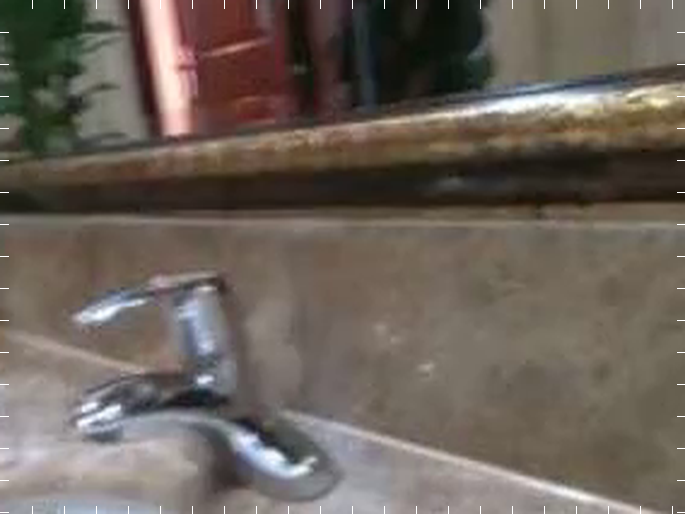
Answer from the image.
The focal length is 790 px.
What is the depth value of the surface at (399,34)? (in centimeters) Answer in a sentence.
The photo places the surface at (399,34) at a depth of 163.1 cm.
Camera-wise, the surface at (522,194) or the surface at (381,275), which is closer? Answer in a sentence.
Depth-wise, of the surface at (522,194) and the surface at (381,275), the nearer is the surface at (522,194).
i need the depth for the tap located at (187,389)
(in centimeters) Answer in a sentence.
Looking through the camera, the tap located at (187,389) is about 53.2 cm away.
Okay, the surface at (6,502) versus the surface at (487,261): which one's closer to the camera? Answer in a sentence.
The surface at (6,502) and the surface at (487,261) differ in depth, and the closer of them is the surface at (487,261).
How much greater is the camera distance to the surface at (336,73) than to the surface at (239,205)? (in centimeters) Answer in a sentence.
Relative to the surface at (239,205), the surface at (336,73) is further back by 98.6 cm.
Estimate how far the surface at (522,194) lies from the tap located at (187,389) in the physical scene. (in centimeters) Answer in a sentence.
The 3D distance between the tap located at (187,389) and the surface at (522,194) comes to 23.6 cm.
